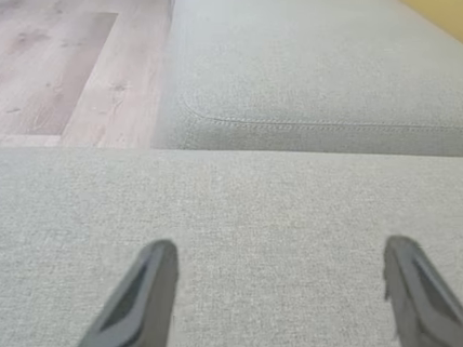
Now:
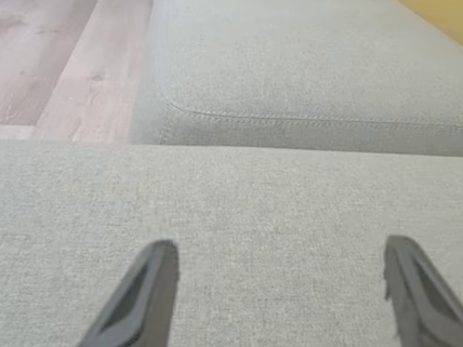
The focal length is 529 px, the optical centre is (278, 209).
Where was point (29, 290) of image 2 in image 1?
[73, 278]
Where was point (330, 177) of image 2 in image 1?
[343, 177]
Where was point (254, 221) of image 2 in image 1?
[273, 216]
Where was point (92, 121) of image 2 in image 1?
[115, 130]
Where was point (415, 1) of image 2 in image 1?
[428, 8]
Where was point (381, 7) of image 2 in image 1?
[393, 14]
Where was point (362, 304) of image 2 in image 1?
[372, 289]
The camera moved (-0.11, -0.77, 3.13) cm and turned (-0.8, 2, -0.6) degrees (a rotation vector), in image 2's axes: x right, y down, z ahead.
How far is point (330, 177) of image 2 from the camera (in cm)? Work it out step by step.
Match in image 1: (343, 177)
Lens distortion: small
With the camera's turn undone = (343, 177) rotated by (0.8, -2, 0.6) degrees = (325, 170)
Parallax in y = 170 - 177 = -7 px, too small to triangulate
Depth ≈ 42.8 cm
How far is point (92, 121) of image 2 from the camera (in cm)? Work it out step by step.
Match in image 1: (115, 130)
Lens distortion: small
With the camera's turn undone = (115, 130) rotated by (0.8, -2, 0.6) degrees = (95, 120)
Parallax in x = 95 - 92 = 3 px, too small to triangulate
Depth ≈ 129.5 cm
